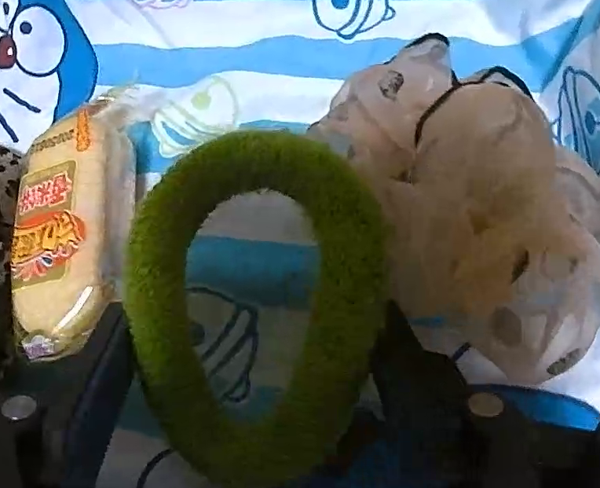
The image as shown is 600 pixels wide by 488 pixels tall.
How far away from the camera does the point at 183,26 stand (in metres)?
0.194

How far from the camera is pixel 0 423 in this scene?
0.067 metres

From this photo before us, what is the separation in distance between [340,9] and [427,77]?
0.097 meters

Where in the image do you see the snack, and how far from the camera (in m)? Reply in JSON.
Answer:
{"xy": [58, 236], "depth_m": 0.131}

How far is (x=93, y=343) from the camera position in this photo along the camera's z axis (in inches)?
3.70

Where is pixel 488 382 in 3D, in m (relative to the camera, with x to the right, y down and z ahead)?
(0.053, 0.039, 0.124)

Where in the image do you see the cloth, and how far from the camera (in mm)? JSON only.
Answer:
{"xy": [260, 31], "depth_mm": 190}

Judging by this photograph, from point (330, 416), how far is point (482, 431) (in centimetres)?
3.7

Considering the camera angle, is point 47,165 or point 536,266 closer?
point 536,266

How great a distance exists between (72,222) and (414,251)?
3.82 inches

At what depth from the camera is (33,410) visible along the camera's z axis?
72mm

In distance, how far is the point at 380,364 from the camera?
9.7 centimetres

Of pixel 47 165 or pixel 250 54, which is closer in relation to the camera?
pixel 47 165

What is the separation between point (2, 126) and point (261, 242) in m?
0.143

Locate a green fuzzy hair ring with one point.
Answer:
(159,266)

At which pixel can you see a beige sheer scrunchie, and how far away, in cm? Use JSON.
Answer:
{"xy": [495, 221], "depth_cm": 9.0}

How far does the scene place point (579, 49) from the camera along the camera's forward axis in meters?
0.132

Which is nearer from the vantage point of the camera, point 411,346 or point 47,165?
point 411,346

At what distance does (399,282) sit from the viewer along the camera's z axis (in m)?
0.104

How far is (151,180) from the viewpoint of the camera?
167 mm

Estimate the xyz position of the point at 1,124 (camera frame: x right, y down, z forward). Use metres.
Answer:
(-0.141, -0.054, 0.191)
